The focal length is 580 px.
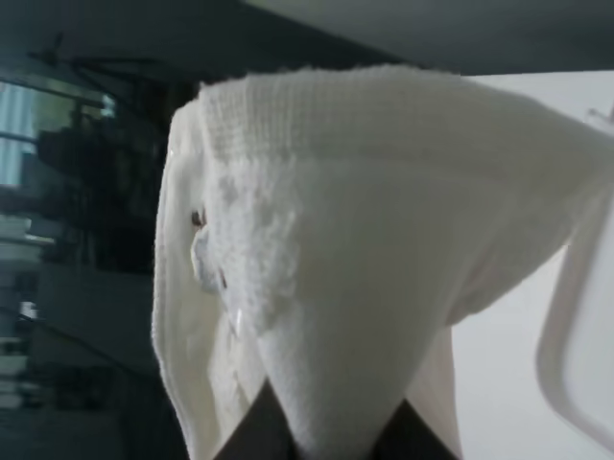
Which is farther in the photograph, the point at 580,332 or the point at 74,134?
the point at 74,134

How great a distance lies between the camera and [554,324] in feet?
1.246

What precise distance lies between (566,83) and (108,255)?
6.035 feet

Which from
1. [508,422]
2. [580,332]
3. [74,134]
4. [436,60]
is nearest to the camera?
[508,422]

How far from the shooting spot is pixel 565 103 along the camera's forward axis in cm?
39.9

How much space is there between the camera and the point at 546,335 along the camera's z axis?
1.257 ft

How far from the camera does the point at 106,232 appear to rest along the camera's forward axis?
2.008m

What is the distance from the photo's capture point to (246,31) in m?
0.827

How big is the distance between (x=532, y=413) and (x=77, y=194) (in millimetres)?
2064

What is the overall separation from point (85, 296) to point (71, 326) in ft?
0.361

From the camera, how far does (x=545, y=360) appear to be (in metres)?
0.382

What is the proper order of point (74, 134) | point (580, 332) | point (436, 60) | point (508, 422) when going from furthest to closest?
point (74, 134) > point (436, 60) > point (580, 332) > point (508, 422)

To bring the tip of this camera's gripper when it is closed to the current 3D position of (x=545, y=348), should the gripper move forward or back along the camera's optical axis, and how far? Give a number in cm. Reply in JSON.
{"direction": "forward", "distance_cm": 26.3}

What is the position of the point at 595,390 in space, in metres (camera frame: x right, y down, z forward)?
(0.173, 0.093, 0.348)

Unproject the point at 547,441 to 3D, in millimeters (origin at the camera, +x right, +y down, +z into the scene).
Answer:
(39, 33, 93)

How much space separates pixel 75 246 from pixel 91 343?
33.6 centimetres

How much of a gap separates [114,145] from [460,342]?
1.733m

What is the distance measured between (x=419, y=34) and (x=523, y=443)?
0.652 meters

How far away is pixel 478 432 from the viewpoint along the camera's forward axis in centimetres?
41.8

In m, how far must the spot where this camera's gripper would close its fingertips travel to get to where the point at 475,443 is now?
0.343

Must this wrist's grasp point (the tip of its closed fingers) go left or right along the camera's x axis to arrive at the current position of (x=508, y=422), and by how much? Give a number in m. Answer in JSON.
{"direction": "right", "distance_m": 0.033}

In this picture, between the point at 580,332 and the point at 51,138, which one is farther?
the point at 51,138

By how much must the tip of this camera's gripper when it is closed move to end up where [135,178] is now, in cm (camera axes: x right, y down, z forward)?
(-58.5, -22.1, 186.8)

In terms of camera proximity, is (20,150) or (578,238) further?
(20,150)

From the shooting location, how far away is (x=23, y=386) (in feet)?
6.610

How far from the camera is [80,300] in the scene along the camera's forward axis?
1.978 m

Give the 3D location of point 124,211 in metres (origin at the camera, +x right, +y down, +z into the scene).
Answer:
(-0.625, -0.079, 2.003)
